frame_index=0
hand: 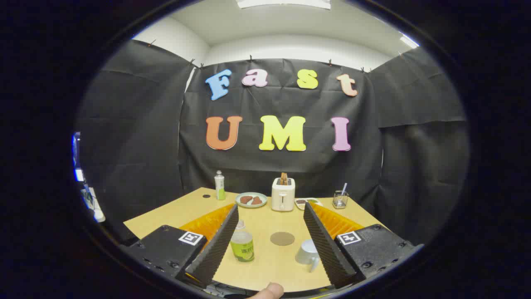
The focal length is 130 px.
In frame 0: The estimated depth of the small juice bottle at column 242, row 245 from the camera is 9.6 inches.
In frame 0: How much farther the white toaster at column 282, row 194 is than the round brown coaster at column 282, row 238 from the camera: 10.3 inches.
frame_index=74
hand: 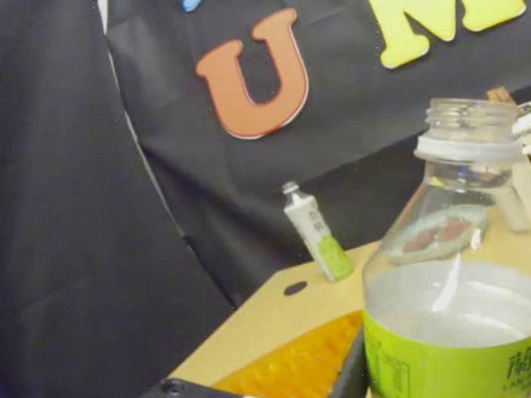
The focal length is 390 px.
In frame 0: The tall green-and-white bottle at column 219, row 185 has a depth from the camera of 30.6 inches.
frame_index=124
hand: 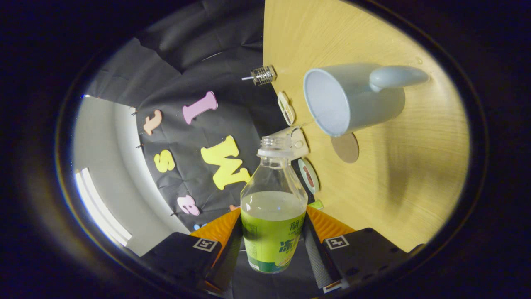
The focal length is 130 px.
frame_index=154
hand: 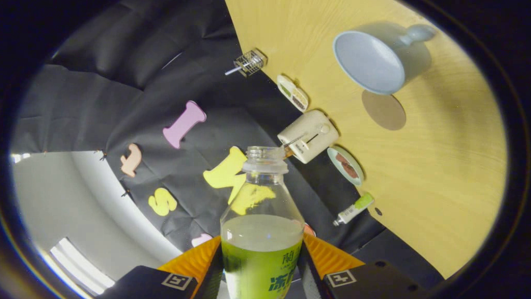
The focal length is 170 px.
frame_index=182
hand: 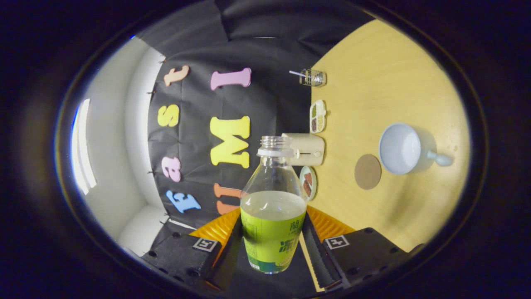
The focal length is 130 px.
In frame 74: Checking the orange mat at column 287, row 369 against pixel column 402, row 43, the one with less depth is the orange mat at column 287, row 369.
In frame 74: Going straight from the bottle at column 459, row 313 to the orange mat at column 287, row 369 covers 2.3 inches.
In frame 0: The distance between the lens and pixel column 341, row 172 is 36.4 inches.
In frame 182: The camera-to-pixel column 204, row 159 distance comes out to 35.0 inches.
